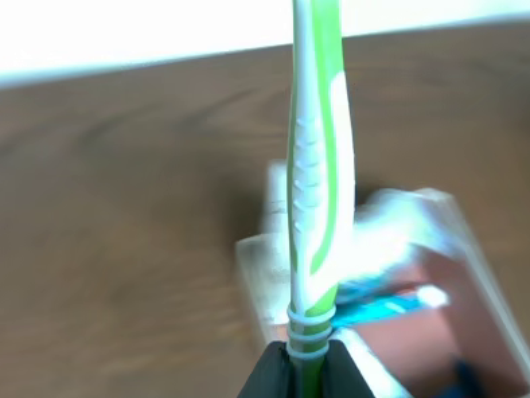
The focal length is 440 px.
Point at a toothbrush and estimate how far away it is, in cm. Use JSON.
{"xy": [322, 180], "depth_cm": 8.3}
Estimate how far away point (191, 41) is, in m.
0.520
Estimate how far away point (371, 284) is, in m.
0.448
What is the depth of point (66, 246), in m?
0.419
